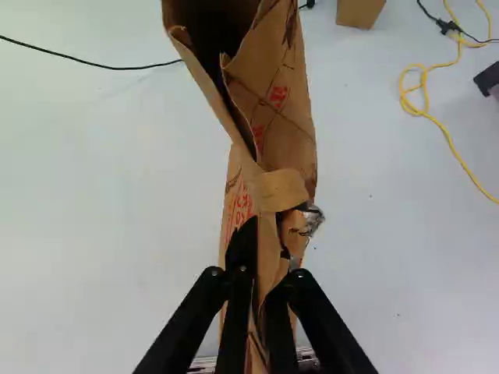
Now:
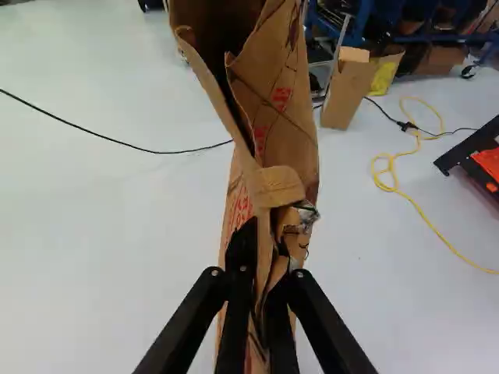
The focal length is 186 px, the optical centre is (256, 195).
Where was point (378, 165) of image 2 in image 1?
[407, 80]
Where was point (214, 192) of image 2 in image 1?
[196, 120]
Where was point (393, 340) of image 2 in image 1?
[396, 277]
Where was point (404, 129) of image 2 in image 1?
[444, 31]
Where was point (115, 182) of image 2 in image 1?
[71, 113]
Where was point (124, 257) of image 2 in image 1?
[100, 203]
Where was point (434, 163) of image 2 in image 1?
[474, 79]
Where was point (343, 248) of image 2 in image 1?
[353, 185]
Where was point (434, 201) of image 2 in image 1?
[467, 128]
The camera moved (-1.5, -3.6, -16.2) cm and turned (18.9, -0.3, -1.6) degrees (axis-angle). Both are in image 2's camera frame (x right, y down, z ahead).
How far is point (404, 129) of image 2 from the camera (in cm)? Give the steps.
Match in image 1: (444, 31)
Lens distortion: too large to triangulate
Estimated depth ≈ 139.1 cm
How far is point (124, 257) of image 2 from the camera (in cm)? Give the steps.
Match in image 1: (100, 203)
Lens distortion: small
Without the rotation = (100, 203) rotated by (-18.9, 0.3, 1.6) degrees = (90, 263)
Parallax in x = 90 - 124 = -34 px
Pixels from centre = 90 - 256 = -166 px
Depth = (focal length × move right - pixels from centre × move ahead) / parallax = (186 × (-1.5) - (-166) × (-16.2)) / (-34) = (-279 - 2689.2) / (-34) = -2968.2 / (-34) = 87.3 cm
